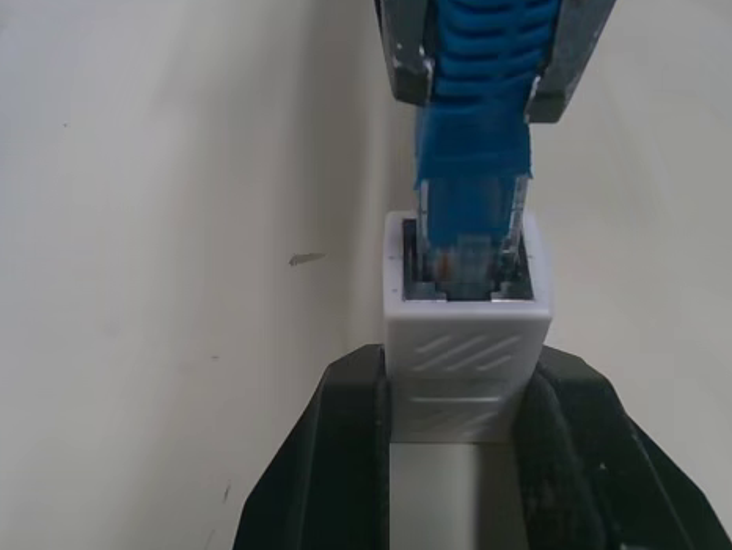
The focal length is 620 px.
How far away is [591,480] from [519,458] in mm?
23

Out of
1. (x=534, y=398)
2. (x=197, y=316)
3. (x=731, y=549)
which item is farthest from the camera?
(x=197, y=316)

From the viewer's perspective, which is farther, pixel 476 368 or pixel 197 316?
pixel 197 316

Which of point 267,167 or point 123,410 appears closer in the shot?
point 123,410

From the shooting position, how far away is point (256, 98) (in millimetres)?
163

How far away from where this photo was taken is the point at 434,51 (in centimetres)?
6.6

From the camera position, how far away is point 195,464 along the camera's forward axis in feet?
0.328

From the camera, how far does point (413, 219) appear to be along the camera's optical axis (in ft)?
0.273

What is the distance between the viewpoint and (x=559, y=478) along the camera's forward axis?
0.068m

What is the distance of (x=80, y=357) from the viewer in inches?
4.44

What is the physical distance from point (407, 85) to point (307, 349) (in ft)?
0.191

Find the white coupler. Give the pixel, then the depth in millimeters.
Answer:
[464, 376], 81 millimeters

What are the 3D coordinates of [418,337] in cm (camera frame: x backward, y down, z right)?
(-7.7, 0.8, 0.7)

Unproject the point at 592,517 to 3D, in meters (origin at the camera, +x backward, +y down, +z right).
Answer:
(-0.060, 0.024, 0.023)

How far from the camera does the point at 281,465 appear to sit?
6.7cm

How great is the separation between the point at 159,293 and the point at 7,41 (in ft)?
0.357

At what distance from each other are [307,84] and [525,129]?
108 mm

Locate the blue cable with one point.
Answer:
(479, 69)

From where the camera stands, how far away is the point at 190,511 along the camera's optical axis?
3.75 inches
